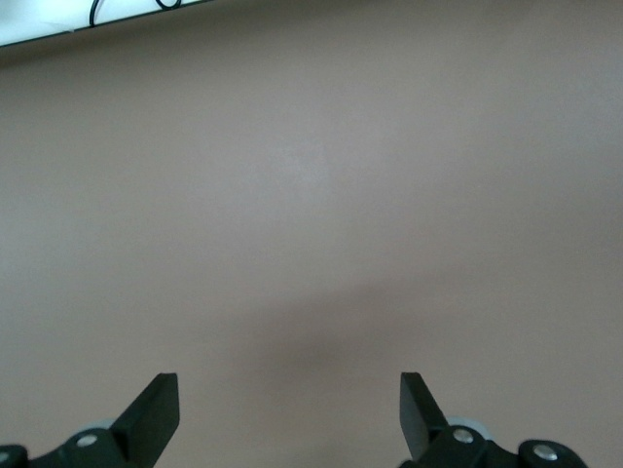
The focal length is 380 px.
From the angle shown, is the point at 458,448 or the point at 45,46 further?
the point at 45,46

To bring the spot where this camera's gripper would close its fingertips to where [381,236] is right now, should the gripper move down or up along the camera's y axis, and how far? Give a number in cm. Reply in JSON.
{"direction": "up", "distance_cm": 6.5}

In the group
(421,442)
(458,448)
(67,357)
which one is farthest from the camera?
(67,357)

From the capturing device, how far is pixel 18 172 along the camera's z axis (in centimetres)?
57.7

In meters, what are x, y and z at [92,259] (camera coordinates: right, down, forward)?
(-0.345, 0.034, 0.584)

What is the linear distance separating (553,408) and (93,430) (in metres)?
0.670

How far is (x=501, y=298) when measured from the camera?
22.49 inches

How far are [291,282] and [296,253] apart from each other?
0.150 ft

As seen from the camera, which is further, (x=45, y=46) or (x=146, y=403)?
(x=45, y=46)

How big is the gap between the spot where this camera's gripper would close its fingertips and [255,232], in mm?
426

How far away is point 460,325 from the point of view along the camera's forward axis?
0.575 metres

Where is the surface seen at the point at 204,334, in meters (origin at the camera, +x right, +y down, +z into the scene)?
(-0.171, 0.151, 0.588)

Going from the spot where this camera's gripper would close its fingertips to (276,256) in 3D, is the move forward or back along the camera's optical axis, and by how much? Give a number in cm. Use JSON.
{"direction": "forward", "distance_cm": 41.4}

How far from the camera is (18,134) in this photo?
57.3cm

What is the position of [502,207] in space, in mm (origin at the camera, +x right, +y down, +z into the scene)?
(283, -47, 564)

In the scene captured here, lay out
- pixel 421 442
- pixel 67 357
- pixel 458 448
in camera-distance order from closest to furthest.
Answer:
pixel 458 448, pixel 421 442, pixel 67 357

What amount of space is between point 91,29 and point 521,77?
645 mm

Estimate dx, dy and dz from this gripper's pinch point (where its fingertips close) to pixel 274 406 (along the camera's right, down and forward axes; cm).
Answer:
(-5.2, 20.2, 42.8)

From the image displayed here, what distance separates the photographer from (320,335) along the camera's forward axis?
1.914 feet

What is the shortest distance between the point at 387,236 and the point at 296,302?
172mm

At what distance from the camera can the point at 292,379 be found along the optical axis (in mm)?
589

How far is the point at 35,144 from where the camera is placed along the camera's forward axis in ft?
1.882

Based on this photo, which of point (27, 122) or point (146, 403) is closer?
point (146, 403)

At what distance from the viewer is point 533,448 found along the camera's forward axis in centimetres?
9.8

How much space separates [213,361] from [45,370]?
27.3cm

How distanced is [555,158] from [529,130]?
0.058 metres

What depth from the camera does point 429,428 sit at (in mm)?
114
